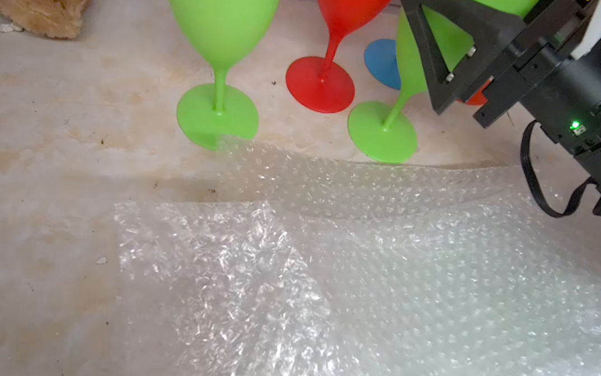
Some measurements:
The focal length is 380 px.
Distance of pixel (97, 274) from the lens? Report lengths in millimetres.

261mm

Tell me how far into the scene pixel (51, 103) sits, measured from the camera. Report lengths in millimetres.

328mm

Find the depth of pixel (187, 102). Report lengths in millimetres.

362mm

which of pixel (578, 35) and pixel (328, 219) does the camera see from farther away

pixel (328, 219)

Give the 3D distance separating pixel (51, 103) and pixel (464, 78). Report lengths in millimetres.

327mm

